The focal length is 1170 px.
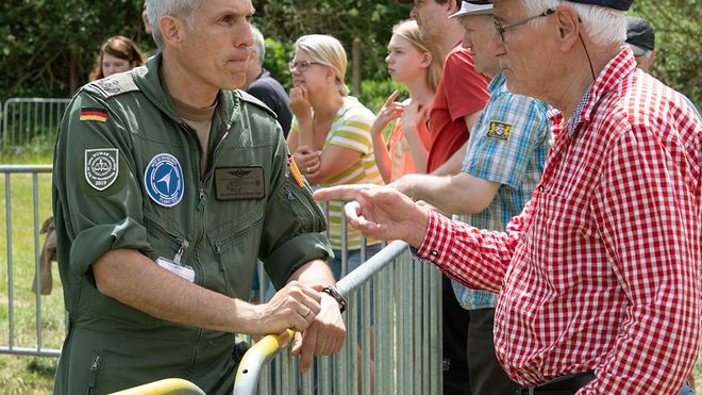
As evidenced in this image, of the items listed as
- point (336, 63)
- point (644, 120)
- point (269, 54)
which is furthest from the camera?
point (269, 54)

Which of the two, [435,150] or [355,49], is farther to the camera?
[355,49]

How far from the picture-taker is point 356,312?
3.19m

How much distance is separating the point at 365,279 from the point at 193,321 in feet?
2.08

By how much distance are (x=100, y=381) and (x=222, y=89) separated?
0.82m

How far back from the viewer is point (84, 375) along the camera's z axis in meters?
2.88

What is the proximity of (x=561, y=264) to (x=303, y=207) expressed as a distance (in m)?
1.07

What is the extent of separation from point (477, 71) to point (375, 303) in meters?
1.33

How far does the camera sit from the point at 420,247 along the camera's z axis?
3.01 metres

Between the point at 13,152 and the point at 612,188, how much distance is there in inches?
770

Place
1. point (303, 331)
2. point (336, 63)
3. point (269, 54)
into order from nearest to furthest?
point (303, 331) < point (336, 63) < point (269, 54)

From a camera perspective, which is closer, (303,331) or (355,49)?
(303,331)

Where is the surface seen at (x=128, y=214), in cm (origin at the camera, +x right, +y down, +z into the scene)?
(-53, 4, 277)

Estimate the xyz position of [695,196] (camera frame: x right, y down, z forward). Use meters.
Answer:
(0.66, 0.00, 2.26)

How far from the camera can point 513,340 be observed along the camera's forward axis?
8.26 feet

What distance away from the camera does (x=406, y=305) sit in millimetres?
3765

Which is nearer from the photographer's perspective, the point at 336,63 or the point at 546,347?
the point at 546,347

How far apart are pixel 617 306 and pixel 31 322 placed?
644cm

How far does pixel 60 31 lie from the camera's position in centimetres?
2384

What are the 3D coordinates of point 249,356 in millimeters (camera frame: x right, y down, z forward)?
(-203, 317, 2340)

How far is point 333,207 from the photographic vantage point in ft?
19.6

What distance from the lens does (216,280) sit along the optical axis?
296cm

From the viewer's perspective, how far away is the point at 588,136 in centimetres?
237
